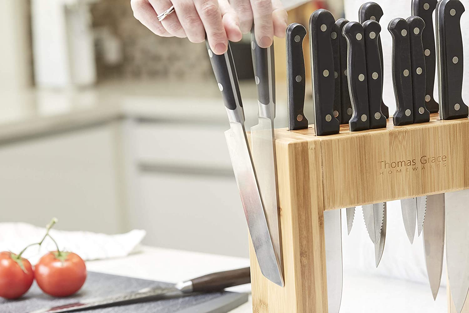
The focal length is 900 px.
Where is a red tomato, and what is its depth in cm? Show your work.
Location: (60, 273)
Edges: (34, 274), (86, 272)
Size in the image = √((86 - 34)² + (274 - 272)²) = 52 px
Real size ≈ 5.9 cm
Depth = focal length · real size / size in the image = 900 · 5.9 / 52 = 102.1 cm
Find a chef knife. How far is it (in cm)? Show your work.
Location: (244, 166)
Edges: (207, 42), (274, 282)
Size in the image = √((274 - 207)² + (282 - 42)²) = 249 px
Real size ≈ 23.1 cm
Depth = focal length · real size / size in the image = 900 · 23.1 / 249 = 83.5 cm
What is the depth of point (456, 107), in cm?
85.4
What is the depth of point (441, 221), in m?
0.88
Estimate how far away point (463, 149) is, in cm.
85.1
